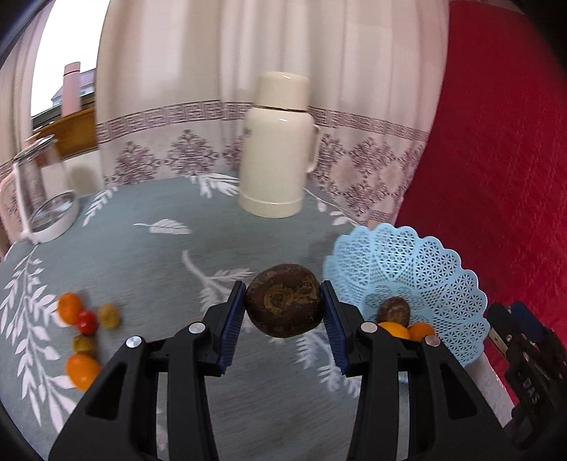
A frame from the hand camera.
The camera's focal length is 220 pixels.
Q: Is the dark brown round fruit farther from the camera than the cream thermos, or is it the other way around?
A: cream thermos
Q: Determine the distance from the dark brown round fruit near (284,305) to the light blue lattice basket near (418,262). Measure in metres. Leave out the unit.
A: 0.253
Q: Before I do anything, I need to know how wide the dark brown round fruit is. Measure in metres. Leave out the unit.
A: 0.040
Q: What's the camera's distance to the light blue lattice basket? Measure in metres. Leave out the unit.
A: 0.265
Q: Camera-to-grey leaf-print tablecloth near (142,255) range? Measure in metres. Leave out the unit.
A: 0.257
